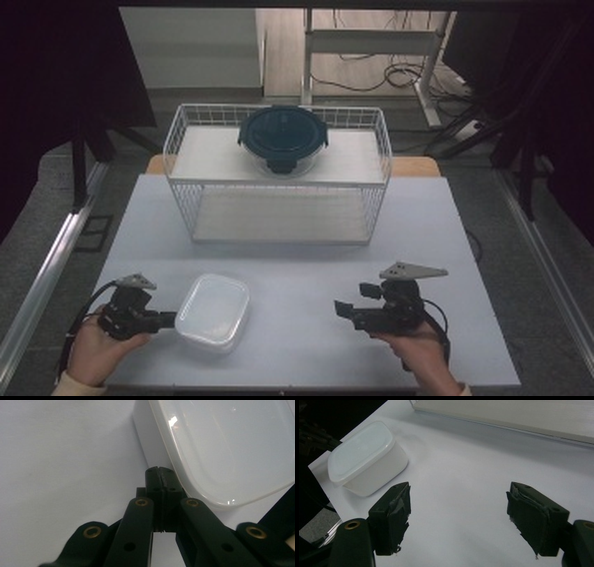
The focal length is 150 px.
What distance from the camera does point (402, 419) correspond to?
399mm

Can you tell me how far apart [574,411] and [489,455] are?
0.431 feet

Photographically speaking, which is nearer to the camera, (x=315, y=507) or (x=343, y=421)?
(x=343, y=421)

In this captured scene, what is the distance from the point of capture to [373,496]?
0.28m

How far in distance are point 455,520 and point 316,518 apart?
149.5 cm

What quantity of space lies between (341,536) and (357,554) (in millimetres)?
15

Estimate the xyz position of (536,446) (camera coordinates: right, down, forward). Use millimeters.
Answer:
(134, -55, 224)

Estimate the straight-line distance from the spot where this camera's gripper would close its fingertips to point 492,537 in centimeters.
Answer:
9.8

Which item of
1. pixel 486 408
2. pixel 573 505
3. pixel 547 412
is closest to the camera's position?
pixel 573 505

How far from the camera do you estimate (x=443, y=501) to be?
0.22 m

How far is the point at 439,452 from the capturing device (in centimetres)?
28.6

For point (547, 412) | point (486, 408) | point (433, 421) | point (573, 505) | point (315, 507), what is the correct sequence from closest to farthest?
point (573, 505)
point (547, 412)
point (486, 408)
point (433, 421)
point (315, 507)

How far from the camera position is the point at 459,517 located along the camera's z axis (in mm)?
203

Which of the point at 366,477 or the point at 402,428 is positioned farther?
the point at 402,428

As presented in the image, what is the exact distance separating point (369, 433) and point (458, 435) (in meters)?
0.17

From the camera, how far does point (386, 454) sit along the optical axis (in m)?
0.24

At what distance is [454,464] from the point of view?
0.26 metres

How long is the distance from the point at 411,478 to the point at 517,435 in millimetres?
194

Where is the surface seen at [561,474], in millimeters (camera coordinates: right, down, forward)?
(146, -12, 190)

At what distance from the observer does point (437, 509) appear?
0.727ft

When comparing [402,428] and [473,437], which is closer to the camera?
[473,437]

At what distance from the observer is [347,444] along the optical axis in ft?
0.92

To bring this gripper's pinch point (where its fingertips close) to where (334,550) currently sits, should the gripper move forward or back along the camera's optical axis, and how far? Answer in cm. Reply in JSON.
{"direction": "back", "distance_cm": 5.9}

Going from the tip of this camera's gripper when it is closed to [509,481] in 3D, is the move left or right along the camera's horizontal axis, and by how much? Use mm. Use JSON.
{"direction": "right", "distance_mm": 78}

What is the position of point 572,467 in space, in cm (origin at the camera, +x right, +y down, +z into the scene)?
(16.0, -2.0, 19.0)

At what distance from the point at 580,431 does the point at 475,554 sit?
20.8cm

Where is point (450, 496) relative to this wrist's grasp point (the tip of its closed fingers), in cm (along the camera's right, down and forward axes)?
(-0.3, 1.3, 11.4)
